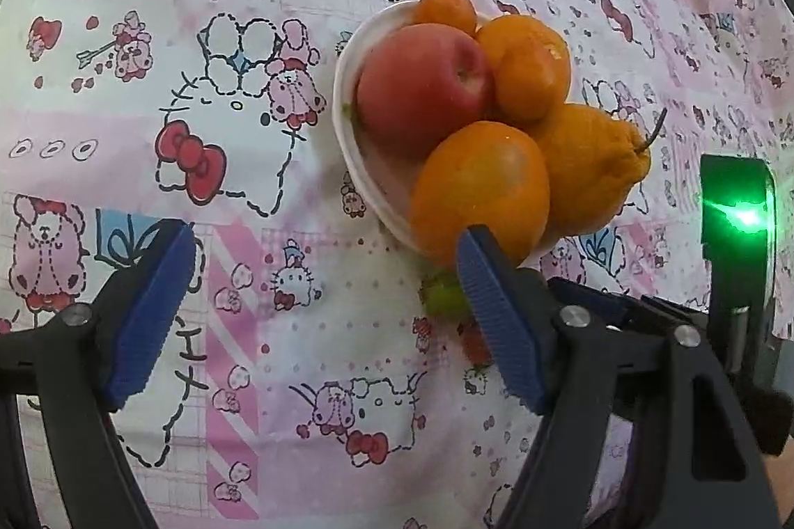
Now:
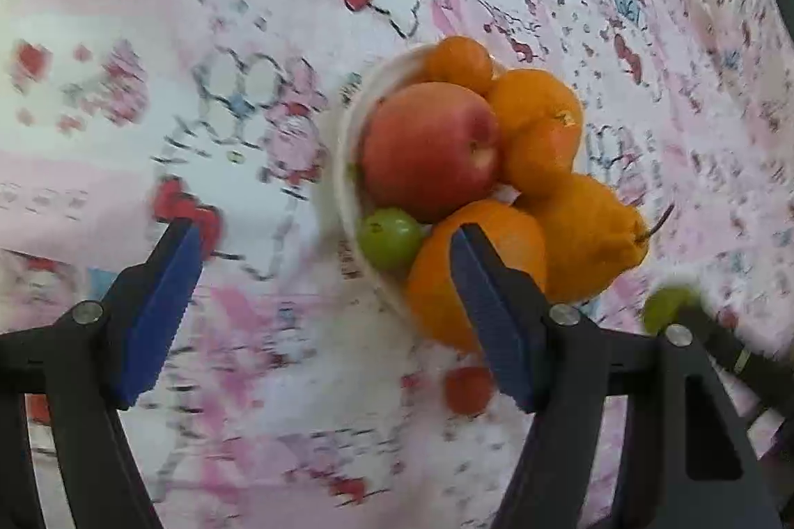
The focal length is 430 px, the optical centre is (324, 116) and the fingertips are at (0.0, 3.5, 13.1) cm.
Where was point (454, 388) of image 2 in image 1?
[474, 334]
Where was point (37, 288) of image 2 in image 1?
[47, 232]
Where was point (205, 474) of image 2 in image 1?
[213, 429]
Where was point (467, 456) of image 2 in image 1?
[494, 411]
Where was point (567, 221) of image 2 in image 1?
[564, 139]
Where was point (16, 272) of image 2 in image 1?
[27, 217]
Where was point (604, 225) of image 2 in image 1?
[602, 136]
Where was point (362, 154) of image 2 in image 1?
[356, 93]
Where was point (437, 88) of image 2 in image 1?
[422, 28]
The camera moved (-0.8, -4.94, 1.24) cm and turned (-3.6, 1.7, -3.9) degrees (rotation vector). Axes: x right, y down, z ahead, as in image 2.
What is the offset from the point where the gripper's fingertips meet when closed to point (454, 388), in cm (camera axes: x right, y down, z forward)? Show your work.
In image 1: (474, 334)
Lens distortion: too large to triangulate
Depth by eye: about 21.8 cm
Right of the camera: about 8.1 cm
Down from the camera: about 16.9 cm
Offset = (right, down, depth) - fingertips = (8.1, 16.9, 21.8) - (0.0, 3.5, 13.1) = (8.1, 13.4, 8.7) cm
Would the fingertips close on that exact spot? no
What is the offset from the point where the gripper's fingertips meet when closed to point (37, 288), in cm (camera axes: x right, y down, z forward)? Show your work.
In image 1: (47, 232)
Lens distortion: too large to triangulate
Depth by eye: about 17.0 cm
Right of the camera: about -14.6 cm
Down from the camera: about 8.8 cm
Offset = (right, down, depth) - fingertips = (-14.6, 8.8, 17.0) - (0.0, 3.5, 13.1) = (-14.6, 5.3, 3.9) cm
Would the fingertips close on that exact spot? no
